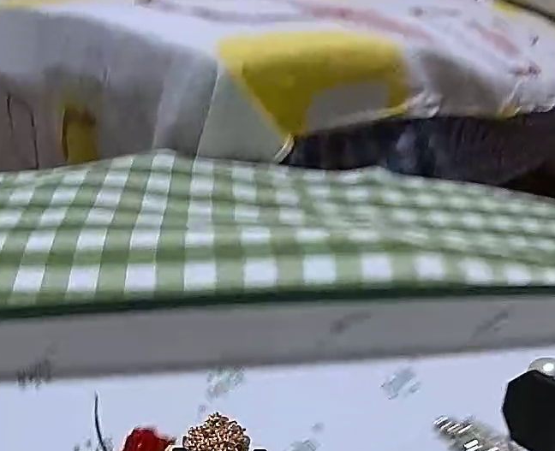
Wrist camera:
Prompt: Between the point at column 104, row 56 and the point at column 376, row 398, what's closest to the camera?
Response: the point at column 376, row 398

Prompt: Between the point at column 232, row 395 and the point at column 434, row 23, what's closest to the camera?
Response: the point at column 232, row 395

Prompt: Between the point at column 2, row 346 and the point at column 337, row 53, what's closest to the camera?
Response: the point at column 2, row 346

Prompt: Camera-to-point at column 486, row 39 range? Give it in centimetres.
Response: 86.8 cm

